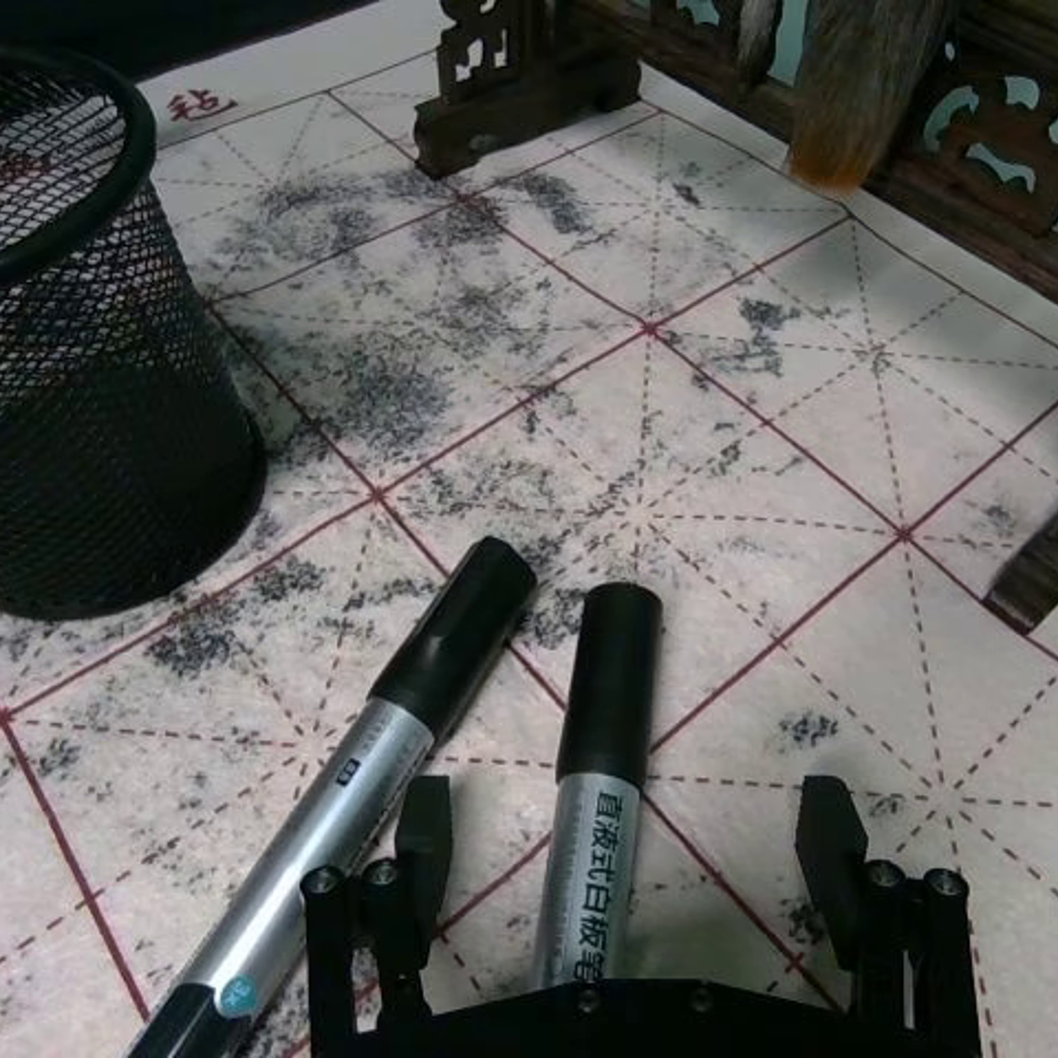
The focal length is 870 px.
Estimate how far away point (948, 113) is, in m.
0.220
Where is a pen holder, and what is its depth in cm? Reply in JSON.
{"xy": [40, 331], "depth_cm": 15.4}
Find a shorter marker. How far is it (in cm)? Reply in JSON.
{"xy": [602, 763], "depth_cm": 17.4}
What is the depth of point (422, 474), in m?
0.238
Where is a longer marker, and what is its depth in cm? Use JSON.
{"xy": [360, 772], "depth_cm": 17.5}
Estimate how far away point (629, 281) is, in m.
0.289
